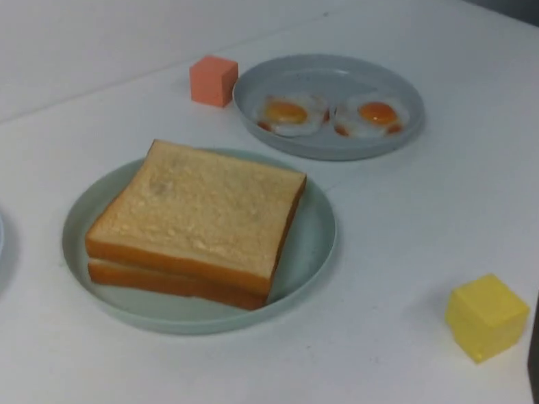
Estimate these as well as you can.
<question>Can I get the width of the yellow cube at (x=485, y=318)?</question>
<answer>Measured across, the yellow cube at (x=485, y=318) comes to 1.9 inches.</answer>
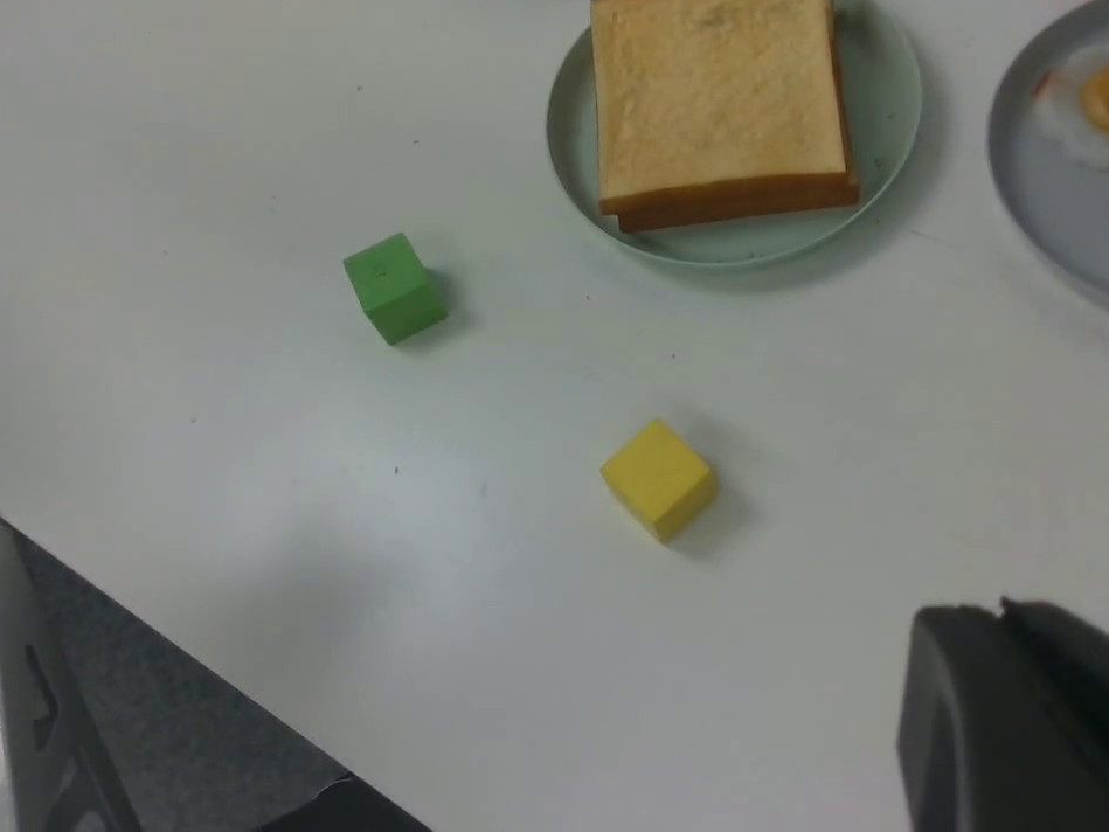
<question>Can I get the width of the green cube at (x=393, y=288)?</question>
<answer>Measured across, the green cube at (x=393, y=288) comes to 1.4 inches.</answer>
